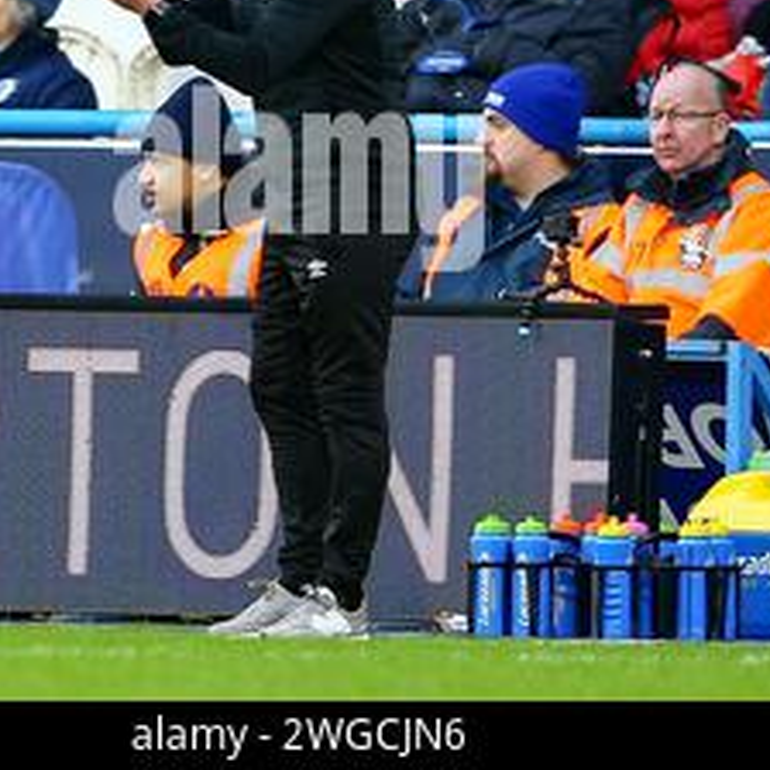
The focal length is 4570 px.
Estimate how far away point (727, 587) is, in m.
12.711
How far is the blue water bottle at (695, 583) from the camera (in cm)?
1263.3
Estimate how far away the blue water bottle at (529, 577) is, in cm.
1264.8
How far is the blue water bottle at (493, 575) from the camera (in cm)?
1268.0
